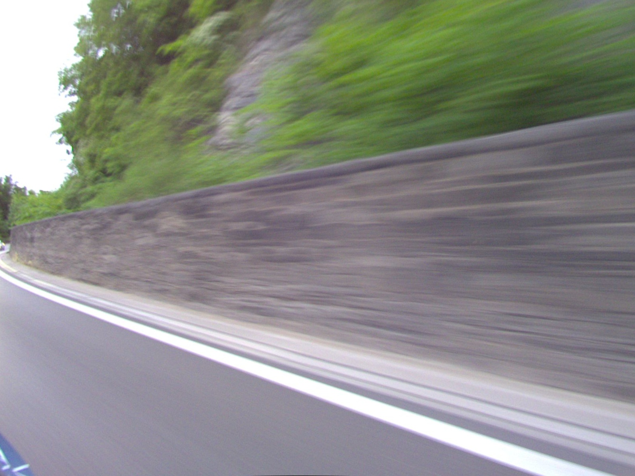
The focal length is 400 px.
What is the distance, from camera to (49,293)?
11806 mm

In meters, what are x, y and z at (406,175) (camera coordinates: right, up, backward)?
(1.11, 0.77, -5.04)

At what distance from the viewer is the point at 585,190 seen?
3814mm

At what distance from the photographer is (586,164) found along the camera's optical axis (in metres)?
3.83

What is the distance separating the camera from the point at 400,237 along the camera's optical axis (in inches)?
198

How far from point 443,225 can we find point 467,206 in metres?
0.33

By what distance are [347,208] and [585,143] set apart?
9.14 ft

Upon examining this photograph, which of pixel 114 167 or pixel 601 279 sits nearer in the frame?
pixel 601 279

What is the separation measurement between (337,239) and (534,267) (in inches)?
98.5

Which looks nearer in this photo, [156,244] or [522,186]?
[522,186]

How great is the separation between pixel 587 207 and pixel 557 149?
0.63 metres

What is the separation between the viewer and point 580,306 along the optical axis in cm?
376

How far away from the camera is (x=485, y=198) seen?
4413 millimetres

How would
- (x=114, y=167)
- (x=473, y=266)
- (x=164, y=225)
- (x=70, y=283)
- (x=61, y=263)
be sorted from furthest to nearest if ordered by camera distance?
(x=114, y=167) > (x=61, y=263) > (x=70, y=283) > (x=164, y=225) > (x=473, y=266)

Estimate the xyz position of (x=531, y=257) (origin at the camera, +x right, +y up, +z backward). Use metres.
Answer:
(2.15, -0.19, -4.09)

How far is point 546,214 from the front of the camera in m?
4.00

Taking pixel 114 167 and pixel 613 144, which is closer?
pixel 613 144

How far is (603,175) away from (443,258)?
1.68 metres

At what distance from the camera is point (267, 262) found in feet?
22.2

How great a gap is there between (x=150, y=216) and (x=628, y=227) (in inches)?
371

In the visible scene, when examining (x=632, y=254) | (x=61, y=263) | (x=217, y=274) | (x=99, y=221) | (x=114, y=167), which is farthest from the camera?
(x=114, y=167)

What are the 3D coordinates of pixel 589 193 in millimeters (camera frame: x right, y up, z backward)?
(2517, 398, -3773)

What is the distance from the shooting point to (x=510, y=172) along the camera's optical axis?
4176 mm
